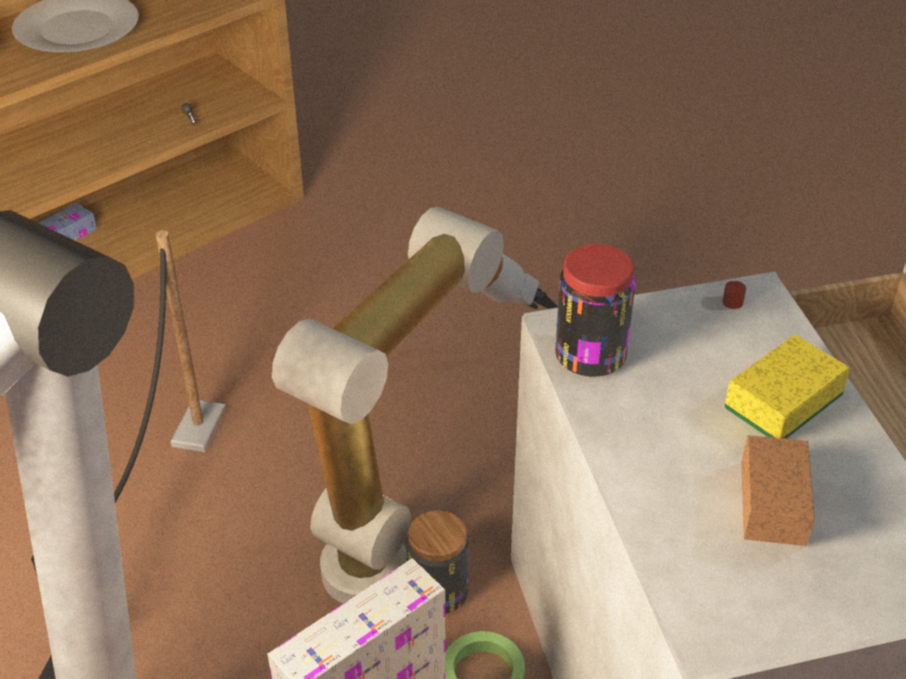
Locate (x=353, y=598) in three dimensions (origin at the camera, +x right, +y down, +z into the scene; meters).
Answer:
(-0.105, 0.274, 1.356)

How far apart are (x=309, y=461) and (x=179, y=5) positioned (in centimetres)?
78.5

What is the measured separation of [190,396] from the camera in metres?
1.91

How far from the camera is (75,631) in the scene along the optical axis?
1.30 metres

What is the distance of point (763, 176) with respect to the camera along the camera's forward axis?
2462mm

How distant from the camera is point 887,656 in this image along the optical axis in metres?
1.17

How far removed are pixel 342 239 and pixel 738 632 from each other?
132.4cm

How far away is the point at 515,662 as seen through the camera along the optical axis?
1.63 m

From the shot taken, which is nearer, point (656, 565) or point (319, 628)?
point (656, 565)

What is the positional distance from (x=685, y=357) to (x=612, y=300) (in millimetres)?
149

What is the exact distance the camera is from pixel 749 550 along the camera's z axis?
48.29 inches

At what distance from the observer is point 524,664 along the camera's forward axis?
162.5 cm

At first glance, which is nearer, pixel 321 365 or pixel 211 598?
pixel 321 365

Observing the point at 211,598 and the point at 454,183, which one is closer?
the point at 211,598

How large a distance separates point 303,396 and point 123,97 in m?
1.04

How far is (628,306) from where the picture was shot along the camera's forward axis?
1.35 meters

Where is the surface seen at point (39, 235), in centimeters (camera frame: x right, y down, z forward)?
(-34.6, -8.7, 107.5)
